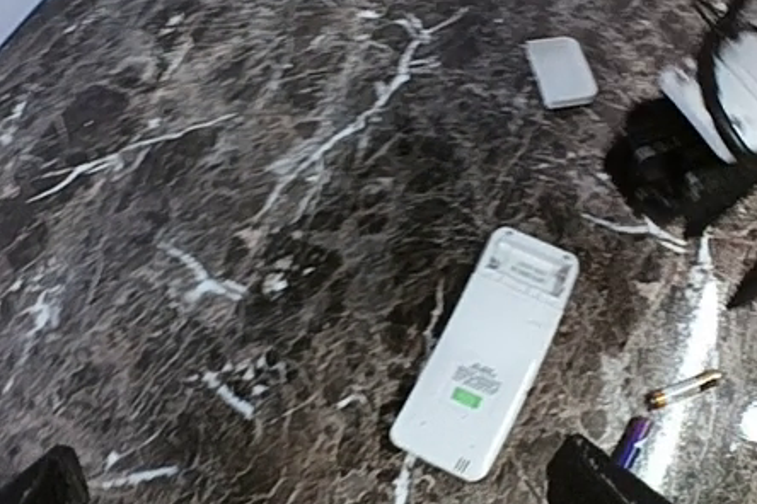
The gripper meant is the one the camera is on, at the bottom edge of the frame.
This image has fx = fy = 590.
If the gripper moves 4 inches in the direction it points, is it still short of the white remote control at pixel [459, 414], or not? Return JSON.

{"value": true}

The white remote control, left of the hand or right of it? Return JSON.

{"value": "right"}

